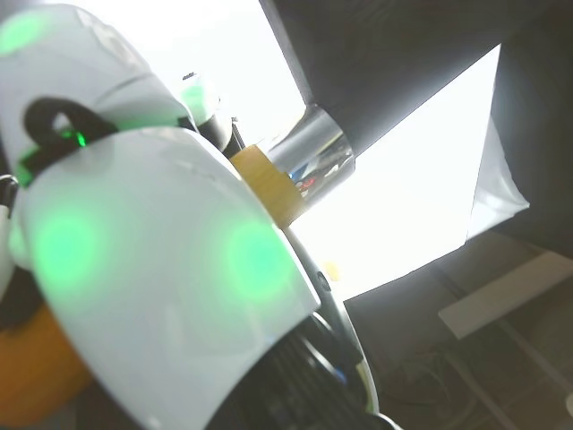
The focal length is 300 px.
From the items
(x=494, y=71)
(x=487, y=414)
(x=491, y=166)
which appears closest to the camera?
(x=494, y=71)

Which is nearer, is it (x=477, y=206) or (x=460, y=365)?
(x=477, y=206)

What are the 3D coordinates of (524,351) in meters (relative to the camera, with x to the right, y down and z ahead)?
(1.336, 0.652, 1.703)

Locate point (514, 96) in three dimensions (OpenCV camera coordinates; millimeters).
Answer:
(348, -234, 464)

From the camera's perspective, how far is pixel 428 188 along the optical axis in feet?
1.81

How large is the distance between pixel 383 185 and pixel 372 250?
15.4 centimetres

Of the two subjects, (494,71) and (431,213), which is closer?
(494,71)

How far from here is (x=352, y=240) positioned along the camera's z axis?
58.2cm

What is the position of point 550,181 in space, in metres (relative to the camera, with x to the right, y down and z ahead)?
(0.491, -0.117, 0.560)

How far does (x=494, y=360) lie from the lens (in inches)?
68.87

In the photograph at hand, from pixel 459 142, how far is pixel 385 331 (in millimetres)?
1782

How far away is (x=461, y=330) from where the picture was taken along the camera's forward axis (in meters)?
1.75

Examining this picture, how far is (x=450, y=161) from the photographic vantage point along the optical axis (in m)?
0.53

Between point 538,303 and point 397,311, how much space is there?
0.83m

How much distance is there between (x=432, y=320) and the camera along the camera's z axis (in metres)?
1.97

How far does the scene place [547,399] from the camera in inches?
62.12

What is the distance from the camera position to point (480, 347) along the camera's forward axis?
1806 millimetres

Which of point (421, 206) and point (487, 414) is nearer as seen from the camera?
point (421, 206)

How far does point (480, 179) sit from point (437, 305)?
1.61 metres

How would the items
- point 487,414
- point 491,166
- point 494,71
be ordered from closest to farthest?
point 494,71, point 491,166, point 487,414

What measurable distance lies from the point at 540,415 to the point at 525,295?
0.64m

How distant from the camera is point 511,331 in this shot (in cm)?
176.1

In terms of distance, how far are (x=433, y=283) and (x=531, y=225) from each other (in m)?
1.48
